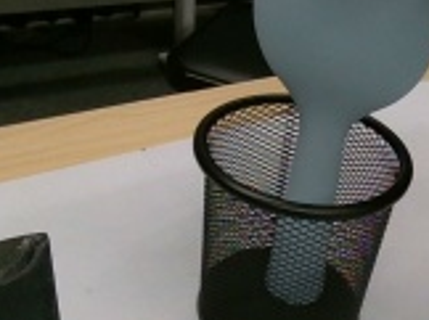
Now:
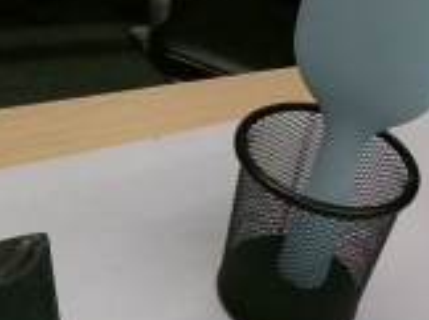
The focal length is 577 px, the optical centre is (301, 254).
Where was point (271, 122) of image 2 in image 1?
[241, 118]
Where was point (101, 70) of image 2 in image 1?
[129, 96]
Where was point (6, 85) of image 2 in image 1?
[37, 117]
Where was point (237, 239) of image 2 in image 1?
[214, 255]
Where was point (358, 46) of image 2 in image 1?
[323, 19]
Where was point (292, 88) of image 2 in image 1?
hidden
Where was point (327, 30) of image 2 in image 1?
[286, 4]
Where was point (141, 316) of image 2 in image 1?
out of view
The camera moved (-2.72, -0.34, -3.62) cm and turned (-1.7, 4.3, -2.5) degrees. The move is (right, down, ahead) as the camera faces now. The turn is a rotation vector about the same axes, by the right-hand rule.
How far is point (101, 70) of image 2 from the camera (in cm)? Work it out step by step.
In image 1: (129, 96)
Lens distortion: small
With the camera's turn undone = (129, 96) rotated by (1.7, -4.3, 2.5) degrees = (87, 65)
Shift in x = 87 - 101 = -14 px
Pixels from centre = 87 - 301 = -214 px
Depth = (focal length * move right - pixels from centre * move ahead) / shift = (577 * (-2.72) - (-214) * (-3.62)) / (-14) = (-1569.44 - 774.68) / (-14) = -2344.12 / (-14) = 167.4 cm
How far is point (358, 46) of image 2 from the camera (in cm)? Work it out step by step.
In image 1: (323, 19)
Lens distortion: small
With the camera's turn undone = (323, 19) rotated by (1.7, -4.3, 2.5) degrees = (290, -1)
Shift in x = 290 - 358 = -68 px
Pixels from centre = 290 - 301 = -11 px
Depth = (focal length * move right - pixels from centre * move ahead) / shift = (577 * (-2.72) - (-11) * (-3.62)) / (-68) = (-1569.44 - 39.82) / (-68) = -1609.26 / (-68) = 23.7 cm
